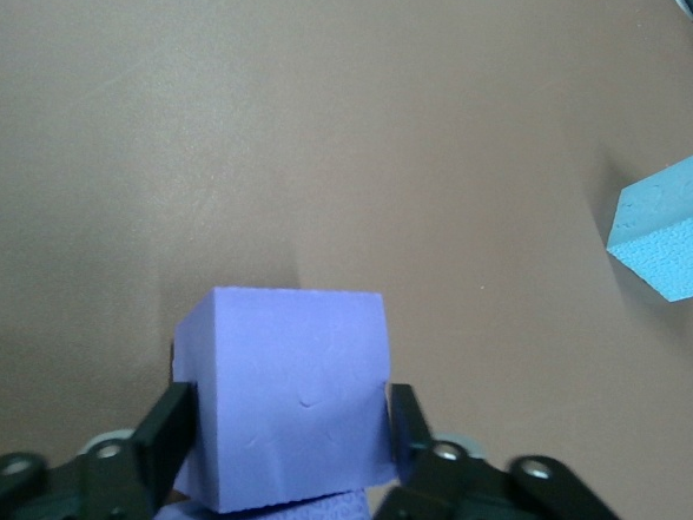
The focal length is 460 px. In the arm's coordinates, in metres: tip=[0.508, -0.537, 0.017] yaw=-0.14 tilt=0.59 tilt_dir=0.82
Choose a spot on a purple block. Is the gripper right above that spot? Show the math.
Purple block: pixel (343, 507)
Going straight down, the gripper lands at: (290, 419)
Error right in the image ~ 0.005 m
Error up in the image ~ -0.024 m
Image right, in the arm's axes = (cos(yaw), sin(yaw)) = (cos(-0.14), sin(-0.14)) = (0.990, -0.140)
Image up, in the arm's axes = (-sin(yaw), cos(yaw)) = (0.140, 0.990)
Move = error right * image right + error up * image up = 0.005 * (0.990, -0.140) + (-0.024) * (0.140, 0.990) = (0.002, -0.024) m
Target = tip + move = (0.508, -0.537) + (0.002, -0.024) = (0.510, -0.561) m
Length of the move = sqrt(0.002**2 + (-0.024)**2) = 0.024 m
Lined up (within 0.02 m)? 0.024 >= 0.02, so no
